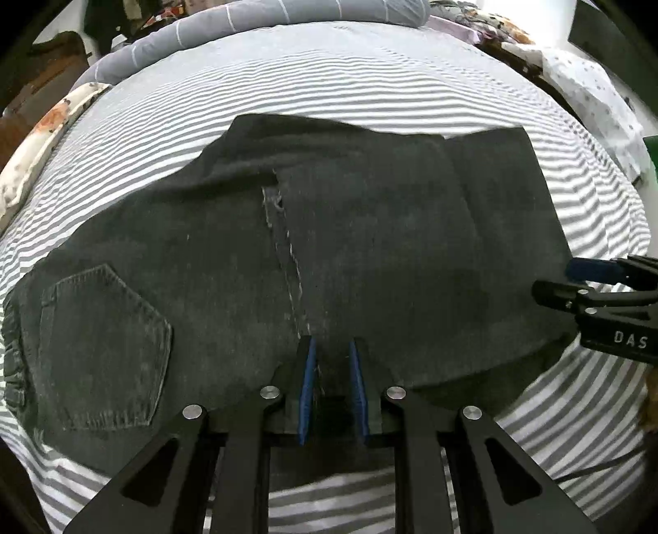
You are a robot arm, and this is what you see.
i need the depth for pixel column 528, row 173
about 0.155 m
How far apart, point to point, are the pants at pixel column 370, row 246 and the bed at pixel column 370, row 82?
about 0.255 m
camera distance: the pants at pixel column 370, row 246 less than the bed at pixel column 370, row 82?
yes
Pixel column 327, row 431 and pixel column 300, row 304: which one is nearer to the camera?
pixel column 327, row 431
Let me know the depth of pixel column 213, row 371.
about 0.115 m
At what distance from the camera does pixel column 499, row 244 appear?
about 0.143 m
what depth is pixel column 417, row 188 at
about 0.155 m
